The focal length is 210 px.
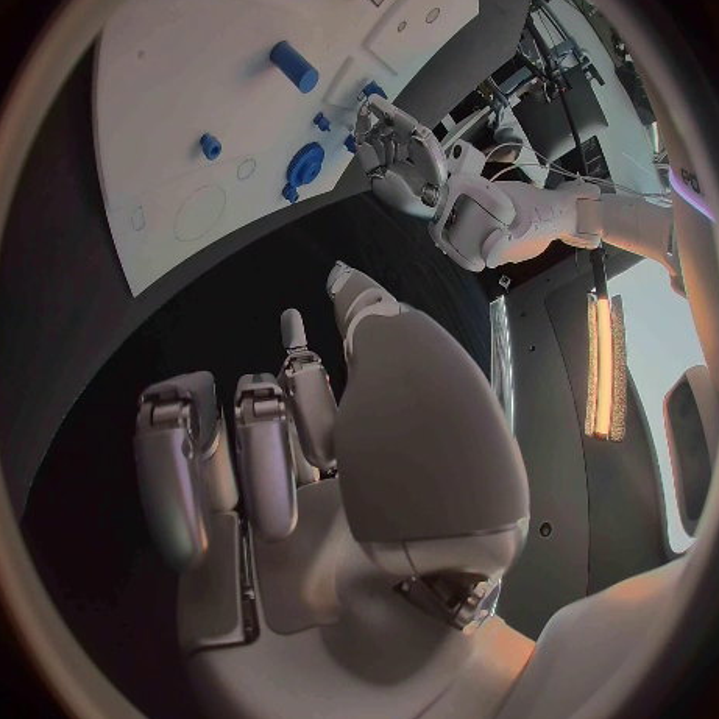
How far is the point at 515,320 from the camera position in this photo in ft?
6.776

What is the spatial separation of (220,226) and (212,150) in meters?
0.136

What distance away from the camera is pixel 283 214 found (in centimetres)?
35.4

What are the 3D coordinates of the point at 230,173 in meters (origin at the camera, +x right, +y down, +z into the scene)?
(-0.131, -0.151, 0.157)

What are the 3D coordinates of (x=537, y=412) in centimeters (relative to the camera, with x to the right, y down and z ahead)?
(137.5, 33.4, 127.3)

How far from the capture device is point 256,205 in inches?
9.49

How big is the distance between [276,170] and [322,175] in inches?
5.02

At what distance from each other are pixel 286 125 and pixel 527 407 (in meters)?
1.943

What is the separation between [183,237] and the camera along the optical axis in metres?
0.164

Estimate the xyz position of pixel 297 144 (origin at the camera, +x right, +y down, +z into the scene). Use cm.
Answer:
(-7.6, -21.4, 20.1)

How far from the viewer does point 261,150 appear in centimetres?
16.6

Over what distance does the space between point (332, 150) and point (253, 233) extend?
0.594 feet

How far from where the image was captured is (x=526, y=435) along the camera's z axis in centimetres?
124.7

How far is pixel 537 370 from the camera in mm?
1473

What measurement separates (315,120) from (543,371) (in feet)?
6.785

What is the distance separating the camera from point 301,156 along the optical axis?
219mm

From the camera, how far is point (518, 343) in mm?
1836
